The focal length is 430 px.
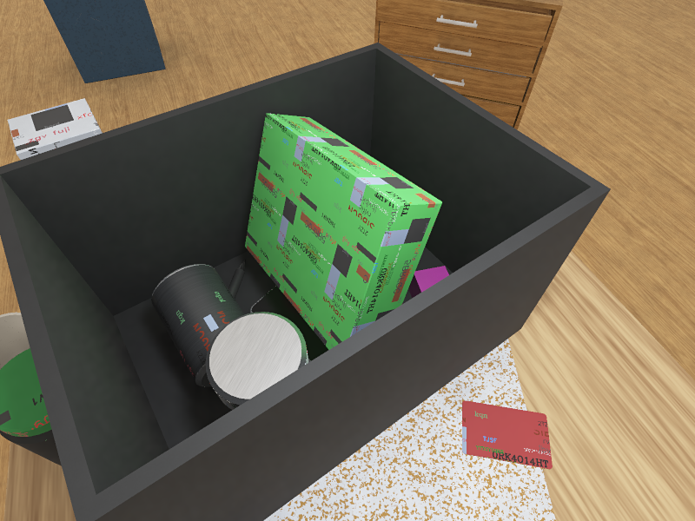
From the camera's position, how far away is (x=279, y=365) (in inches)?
14.02

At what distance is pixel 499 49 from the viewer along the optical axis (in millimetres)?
1403

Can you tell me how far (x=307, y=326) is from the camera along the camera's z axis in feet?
1.633

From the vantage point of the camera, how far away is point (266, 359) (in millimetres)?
359

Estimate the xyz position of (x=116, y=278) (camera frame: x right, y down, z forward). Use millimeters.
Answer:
(-257, 20, 481)

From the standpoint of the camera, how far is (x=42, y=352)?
248 mm

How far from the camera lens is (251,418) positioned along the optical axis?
22.5 centimetres

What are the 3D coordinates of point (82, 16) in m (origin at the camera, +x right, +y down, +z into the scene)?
(-1.109, -1.025, 1.806)

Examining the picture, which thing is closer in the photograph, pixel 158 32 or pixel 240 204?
pixel 240 204

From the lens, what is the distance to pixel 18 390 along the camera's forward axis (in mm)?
349

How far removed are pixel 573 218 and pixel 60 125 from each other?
0.485 metres

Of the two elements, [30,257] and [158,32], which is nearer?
[30,257]

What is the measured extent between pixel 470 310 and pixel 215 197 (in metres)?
0.310

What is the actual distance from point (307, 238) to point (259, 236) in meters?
0.100

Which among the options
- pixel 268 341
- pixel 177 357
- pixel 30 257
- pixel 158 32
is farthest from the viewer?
pixel 158 32

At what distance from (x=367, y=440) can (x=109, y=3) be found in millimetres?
2131

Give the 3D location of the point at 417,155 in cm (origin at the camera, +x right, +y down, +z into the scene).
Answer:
(8.3, -12.4, 50.9)

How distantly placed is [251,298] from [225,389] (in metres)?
0.197

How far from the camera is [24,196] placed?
367mm

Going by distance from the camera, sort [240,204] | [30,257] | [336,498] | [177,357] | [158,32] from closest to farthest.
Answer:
[30,257], [336,498], [177,357], [240,204], [158,32]

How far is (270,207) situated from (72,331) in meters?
0.218

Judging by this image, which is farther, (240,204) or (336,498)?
(240,204)

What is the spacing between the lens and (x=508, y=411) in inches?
17.66
